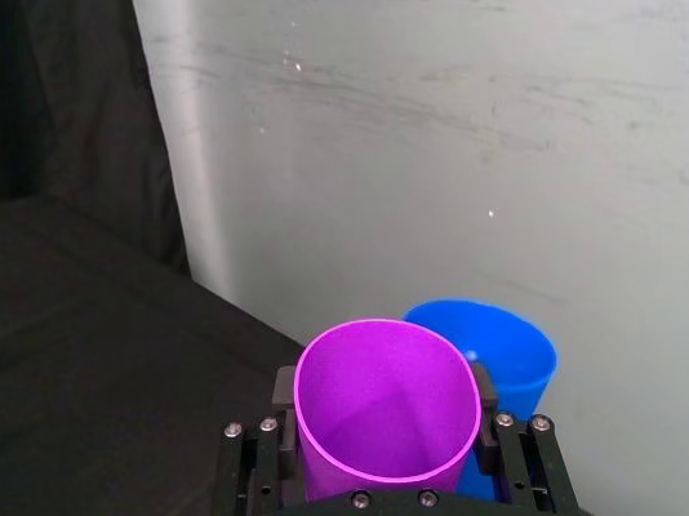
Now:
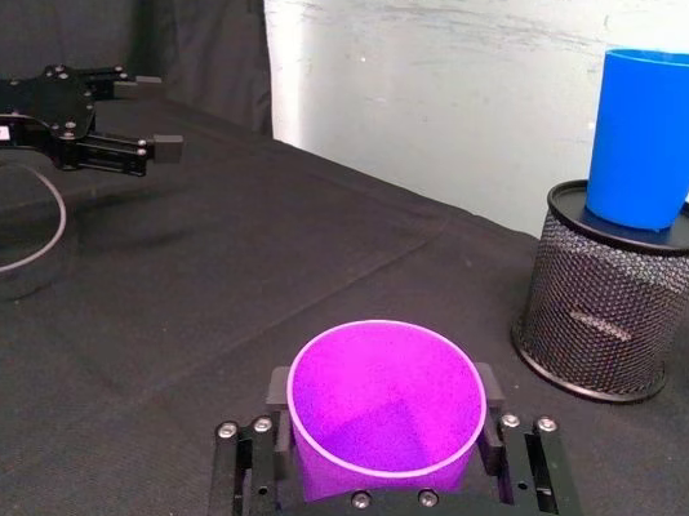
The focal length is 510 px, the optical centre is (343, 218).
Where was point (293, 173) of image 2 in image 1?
[152, 316]
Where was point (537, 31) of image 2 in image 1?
[428, 114]
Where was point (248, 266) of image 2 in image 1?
[47, 509]
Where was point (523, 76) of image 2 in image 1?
[419, 159]
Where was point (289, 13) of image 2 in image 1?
[185, 77]
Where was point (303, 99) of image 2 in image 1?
[210, 167]
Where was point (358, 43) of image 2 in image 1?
[255, 113]
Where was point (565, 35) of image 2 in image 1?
[456, 120]
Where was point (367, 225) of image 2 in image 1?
[211, 406]
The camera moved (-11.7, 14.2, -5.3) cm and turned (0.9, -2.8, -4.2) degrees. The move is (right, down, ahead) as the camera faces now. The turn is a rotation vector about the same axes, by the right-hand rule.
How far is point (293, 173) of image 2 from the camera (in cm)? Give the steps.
Match in image 1: (152, 316)
Lens distortion: small
Without the rotation = (152, 316) rotated by (-0.9, 2.8, 4.2) degrees = (173, 309)
Shift in y = 309 - 173 = 136 px
Pixels from centre = 309 - 218 = 91 px
Depth = (focal length * move down - pixels from centre * move ahead) / shift = (510 * 14.2 - 91 * (-5.3)) / 136 = (7242 - (-482.3)) / 136 = 7724.3 / 136 = 56.8 cm
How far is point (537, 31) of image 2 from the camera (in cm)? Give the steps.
Match in image 1: (428, 114)
Lens distortion: small
Without the rotation = (428, 114) rotated by (-0.9, 2.8, 4.2) degrees = (461, 129)
Shift in y = 129 - 31 = 98 px
Pixels from centre = 129 - 218 = -89 px
Depth = (focal length * move down - pixels from centre * move ahead) / shift = (510 * 14.2 - (-89) * (-5.3)) / 98 = (7242 - 471.7) / 98 = 6770.3 / 98 = 69.1 cm
